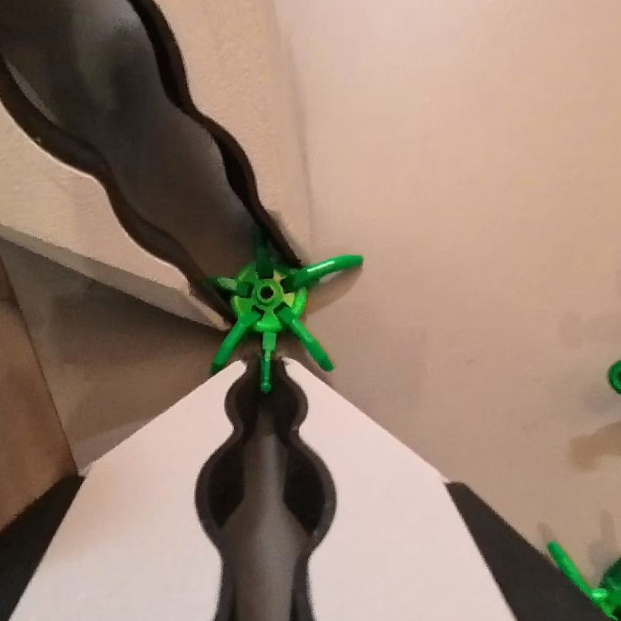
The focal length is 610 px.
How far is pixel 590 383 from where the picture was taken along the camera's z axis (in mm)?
150

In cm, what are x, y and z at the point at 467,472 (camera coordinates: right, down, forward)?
(3.9, 4.2, 15.0)

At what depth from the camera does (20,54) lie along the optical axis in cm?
17.0

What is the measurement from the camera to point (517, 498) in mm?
148

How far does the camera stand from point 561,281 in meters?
0.153

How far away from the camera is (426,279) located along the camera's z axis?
0.155m

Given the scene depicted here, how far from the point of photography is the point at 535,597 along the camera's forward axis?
0.072m

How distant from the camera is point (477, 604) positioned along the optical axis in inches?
2.79

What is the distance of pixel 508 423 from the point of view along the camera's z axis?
0.150 metres

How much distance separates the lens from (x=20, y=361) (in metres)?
0.203
